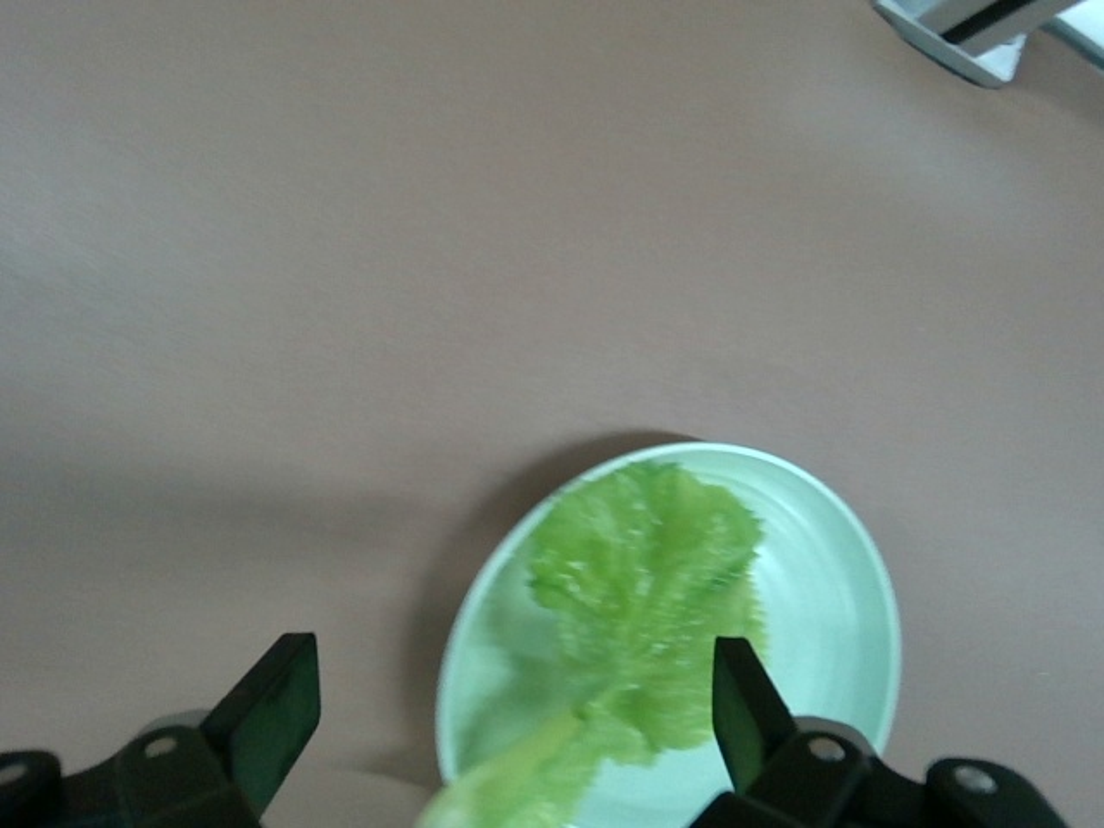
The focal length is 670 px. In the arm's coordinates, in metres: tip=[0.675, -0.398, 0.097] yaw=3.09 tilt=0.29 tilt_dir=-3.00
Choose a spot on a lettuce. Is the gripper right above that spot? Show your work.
Lettuce: at (642, 552)
Going straight down, the gripper lands at: (469, 591)
Gap right in the picture ≈ 0.068 m
Gap up in the picture ≈ 0.008 m
Picture right, in the arm's axes = (cos(yaw), sin(yaw)) = (cos(3.09), sin(3.09)) = (-0.999, 0.052)
Picture up, in the arm's axes = (-sin(yaw), cos(yaw)) = (-0.052, -0.999)
Move = gap right × picture right + gap up × picture up = 0.068 × (-0.999, 0.052) + 0.008 × (-0.052, -0.999) = (-0.068, -0.004) m
New position = tip + move = (0.675, -0.398) + (-0.068, -0.004) = (0.607, -0.402) m
Length of the move = √((-0.068)² + (-0.004)²) = 0.068 m
Lined up (within 0.02 m)? 0.068 ≥ 0.02, so no
